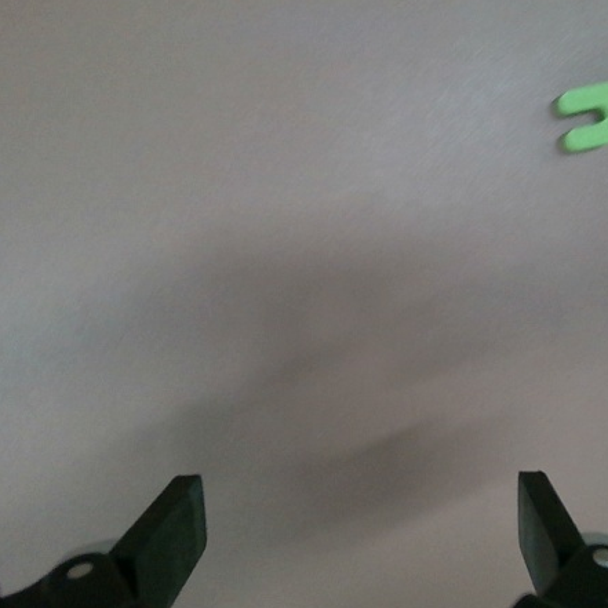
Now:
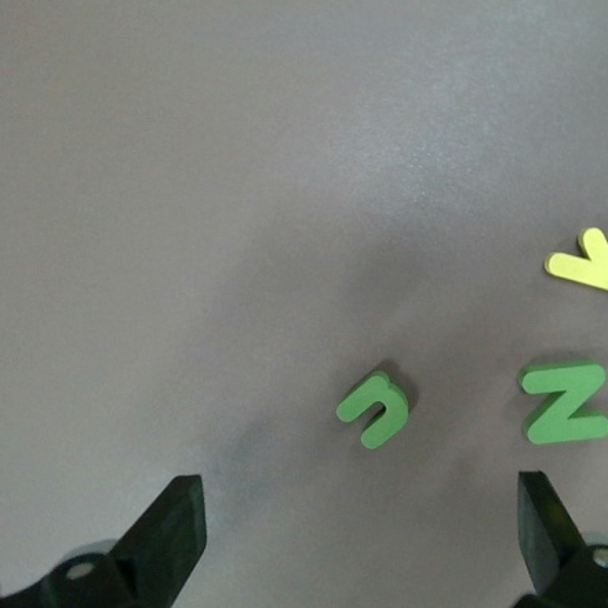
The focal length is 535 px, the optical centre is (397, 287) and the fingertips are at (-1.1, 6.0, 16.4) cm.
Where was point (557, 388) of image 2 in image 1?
out of view
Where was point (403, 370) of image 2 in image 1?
out of view
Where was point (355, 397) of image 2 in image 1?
[584, 92]
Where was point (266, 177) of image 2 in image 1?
out of view
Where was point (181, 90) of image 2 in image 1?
out of view
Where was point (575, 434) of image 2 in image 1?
out of view
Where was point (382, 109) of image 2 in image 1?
out of view
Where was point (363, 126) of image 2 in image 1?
out of view
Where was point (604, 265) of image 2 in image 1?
out of view
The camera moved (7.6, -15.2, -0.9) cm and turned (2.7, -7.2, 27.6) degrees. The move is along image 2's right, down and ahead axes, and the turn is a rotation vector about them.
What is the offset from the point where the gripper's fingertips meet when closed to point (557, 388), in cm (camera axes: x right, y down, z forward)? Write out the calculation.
Match in image 1: out of view, so can't triangulate
Depth ≈ 20.4 cm
Right of the camera = (x - centre x) × depth / focal length = (557 - 397) × 20.4 / 535 = 6.1 cm
Down from the camera = (y - centre y) × depth / focal length = (388 - 287) × 20.4 / 535 = 3.9 cm
From the fingertips = (right, down, depth) - fingertips = (6.1, 3.9, 20.4) - (-1.1, 6.0, 16.4) = (7.2, -2.1, 4.0) cm
Between the fingers? no
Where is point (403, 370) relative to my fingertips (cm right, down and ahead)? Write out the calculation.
Match in image 1: out of view, so can't triangulate
Depth ≈ 21.3 cm
Right of the camera = (x - centre x) × depth / focal length = (403 - 397) × 21.3 / 535 = 0.2 cm
Down from the camera = (y - centre y) × depth / focal length = (370 - 287) × 21.3 / 535 = 3.3 cm
From the fingertips = (right, down, depth) - fingertips = (0.2, 3.3, 21.3) - (-1.1, 6.0, 16.4) = (1.3, -2.7, 4.9) cm
Between the fingers? no
